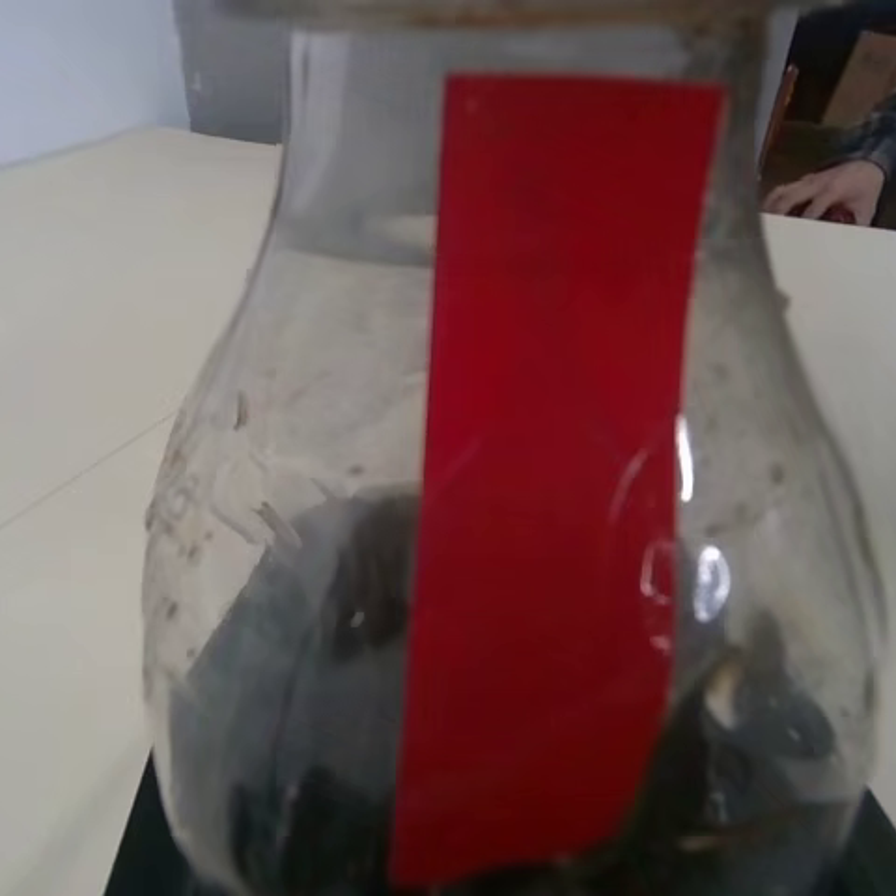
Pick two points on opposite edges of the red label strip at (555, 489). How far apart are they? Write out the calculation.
Physical size: about 6.9 cm
Edges: (529, 862), (585, 74)
Size in pixels = sqrt((585 - 529)^2 + (862 - 74)^2) = 790 px
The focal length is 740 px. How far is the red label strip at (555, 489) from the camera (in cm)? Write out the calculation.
Distance = focal length * physical size / size in pixels = 740 * 6.9 / 790 = 6.5 cm
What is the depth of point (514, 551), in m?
0.06
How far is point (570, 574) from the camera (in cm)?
6.3
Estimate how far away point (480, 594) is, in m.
0.06
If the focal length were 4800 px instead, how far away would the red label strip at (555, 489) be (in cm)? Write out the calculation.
Distance = focal length * physical size / size in pixels = 4800 * 6.9 / 790 = 41.9 cm
